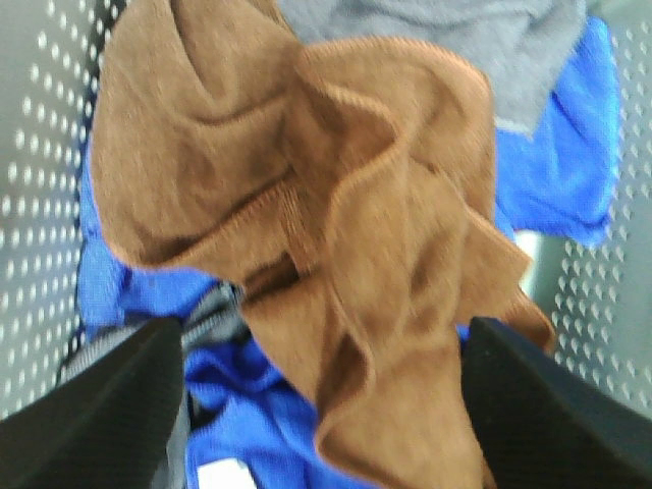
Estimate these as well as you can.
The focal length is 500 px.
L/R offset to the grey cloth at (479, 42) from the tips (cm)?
7.9 centimeters to the right or so.
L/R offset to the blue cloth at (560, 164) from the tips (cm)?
12.8 centimeters to the right or so.
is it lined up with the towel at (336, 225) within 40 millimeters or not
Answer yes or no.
Yes
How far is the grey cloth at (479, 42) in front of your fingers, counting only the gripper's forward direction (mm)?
162 millimeters in the pointing direction.
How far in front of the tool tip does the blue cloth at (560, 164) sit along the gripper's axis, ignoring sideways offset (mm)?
Roughly 158 millimeters ahead of the tips.
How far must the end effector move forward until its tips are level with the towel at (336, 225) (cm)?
It's 4.0 centimeters.
